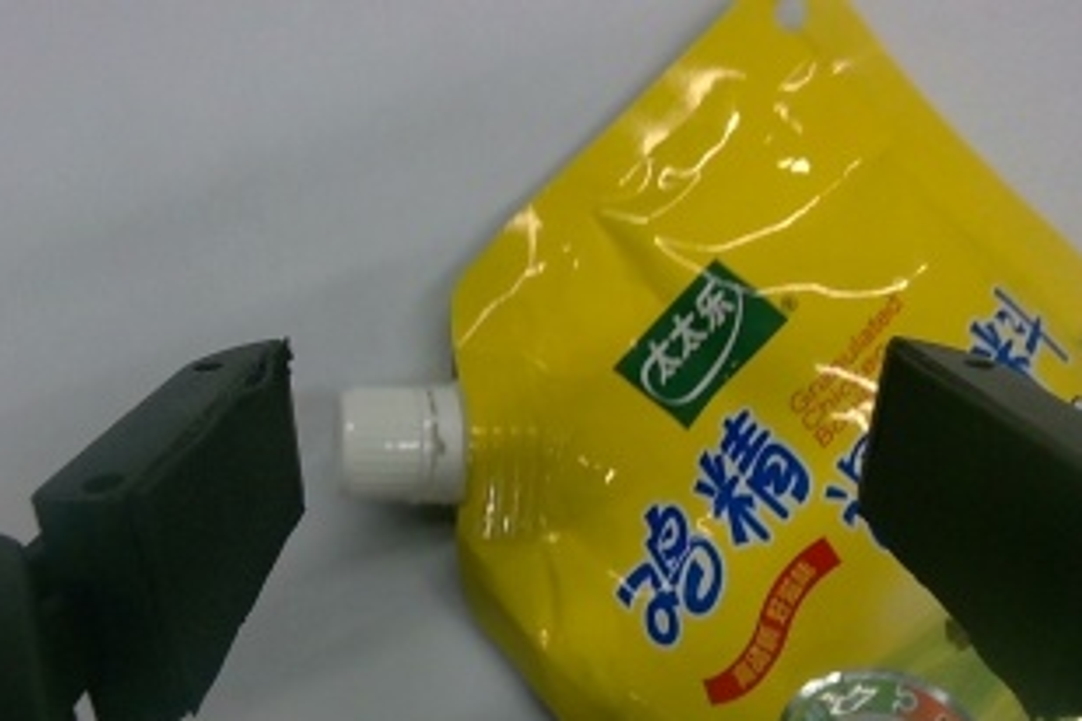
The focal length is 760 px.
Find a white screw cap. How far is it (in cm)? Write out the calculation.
Location: (397, 421)
Endpoints: (341, 444), (463, 444)
Size in pixels = 463 - 341 = 122 px
True size: about 2.1 cm
Depth = focal length * true size / size in pixels = 760 * 2.1 / 122 = 13.1 cm
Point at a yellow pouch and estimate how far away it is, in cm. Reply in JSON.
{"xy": [775, 225], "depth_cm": 15.4}
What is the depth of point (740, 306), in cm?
15.1
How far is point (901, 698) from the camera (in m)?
0.14
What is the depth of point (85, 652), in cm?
7.0
